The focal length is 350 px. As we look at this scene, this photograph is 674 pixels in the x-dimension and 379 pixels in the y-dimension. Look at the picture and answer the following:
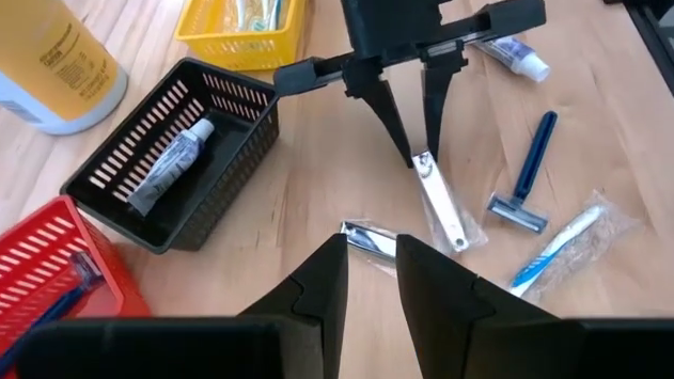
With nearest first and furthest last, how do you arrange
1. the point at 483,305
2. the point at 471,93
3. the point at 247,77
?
the point at 483,305 < the point at 247,77 < the point at 471,93

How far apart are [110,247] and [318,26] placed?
30.5 cm

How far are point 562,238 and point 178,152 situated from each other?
308 mm

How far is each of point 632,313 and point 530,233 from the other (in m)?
0.077

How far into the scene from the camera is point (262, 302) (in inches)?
2.56

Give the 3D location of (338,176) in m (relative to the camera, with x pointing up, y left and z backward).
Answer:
(0.011, -0.001, -0.298)

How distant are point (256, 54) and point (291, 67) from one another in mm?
119

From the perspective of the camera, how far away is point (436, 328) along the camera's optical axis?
7.3 centimetres

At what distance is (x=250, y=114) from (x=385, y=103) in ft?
0.459

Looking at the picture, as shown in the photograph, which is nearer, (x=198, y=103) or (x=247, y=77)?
(x=247, y=77)

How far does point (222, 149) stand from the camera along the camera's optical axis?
1.075 ft

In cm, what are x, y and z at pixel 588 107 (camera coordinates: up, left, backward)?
(7.2, -22.1, -29.9)

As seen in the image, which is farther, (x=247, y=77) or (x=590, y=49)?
(x=590, y=49)

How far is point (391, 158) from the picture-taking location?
30.0 cm

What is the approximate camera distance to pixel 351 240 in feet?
0.862

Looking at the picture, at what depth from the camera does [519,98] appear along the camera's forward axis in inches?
12.27

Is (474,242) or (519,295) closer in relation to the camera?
(519,295)

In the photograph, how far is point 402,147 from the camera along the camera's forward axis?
267 millimetres

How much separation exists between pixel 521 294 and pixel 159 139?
0.313m

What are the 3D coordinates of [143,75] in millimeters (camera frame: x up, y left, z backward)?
(130, 220, -394)

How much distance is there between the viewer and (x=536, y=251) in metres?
0.248

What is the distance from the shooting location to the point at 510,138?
11.56 inches

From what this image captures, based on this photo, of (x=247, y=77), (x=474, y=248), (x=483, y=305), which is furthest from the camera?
(x=247, y=77)
